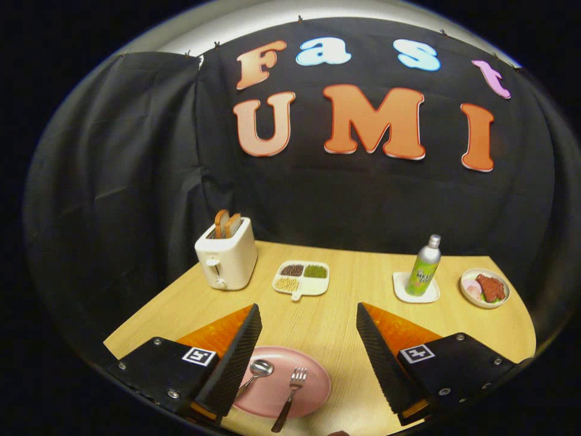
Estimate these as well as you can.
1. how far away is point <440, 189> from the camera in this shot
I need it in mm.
557 millimeters
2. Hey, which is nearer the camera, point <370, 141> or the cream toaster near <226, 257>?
the cream toaster near <226, 257>
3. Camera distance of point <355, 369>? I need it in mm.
251 millimeters
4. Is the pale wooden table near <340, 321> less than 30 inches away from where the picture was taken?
yes
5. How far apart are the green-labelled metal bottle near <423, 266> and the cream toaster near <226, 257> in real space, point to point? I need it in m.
0.492 meters
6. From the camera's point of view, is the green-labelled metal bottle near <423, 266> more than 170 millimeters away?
yes
